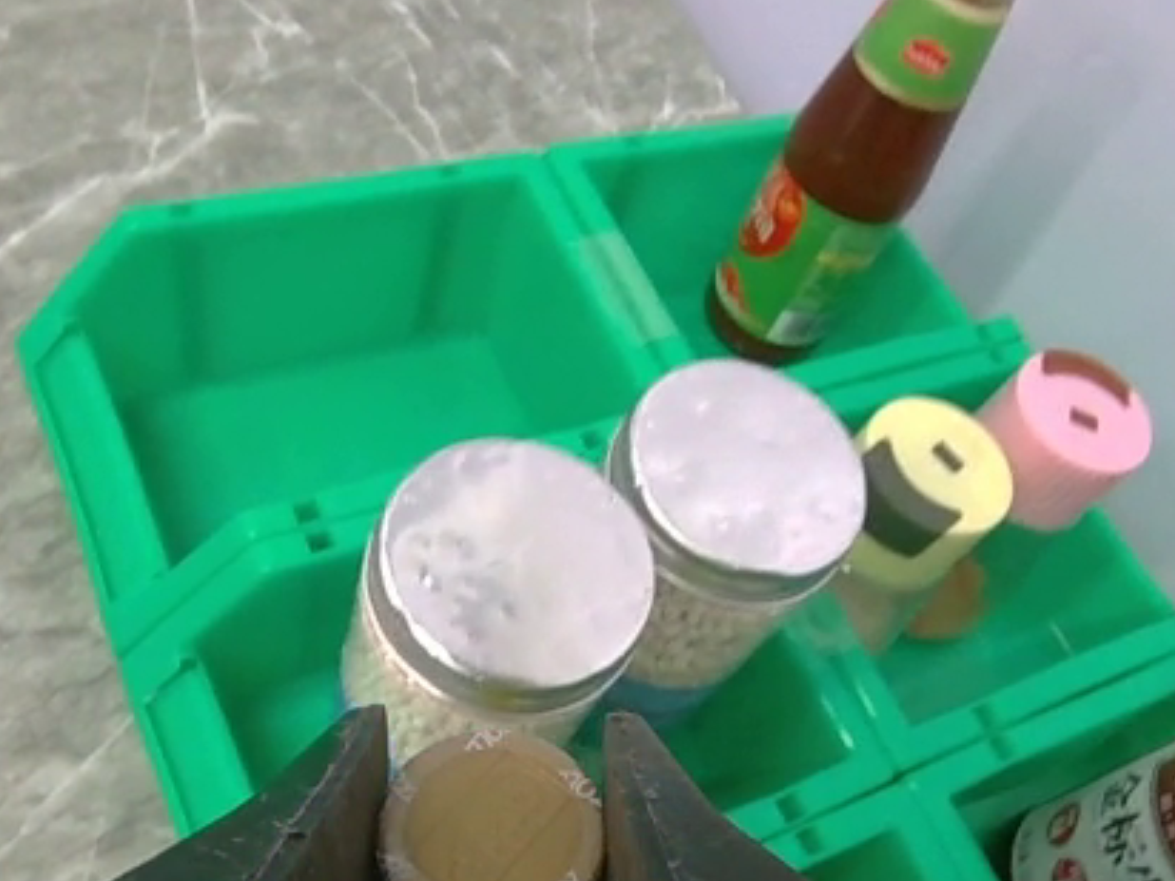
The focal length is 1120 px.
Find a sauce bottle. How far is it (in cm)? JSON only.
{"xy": [868, 138], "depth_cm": 37.3}
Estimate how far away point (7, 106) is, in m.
0.444
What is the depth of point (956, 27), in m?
0.341
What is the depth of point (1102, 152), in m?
0.421
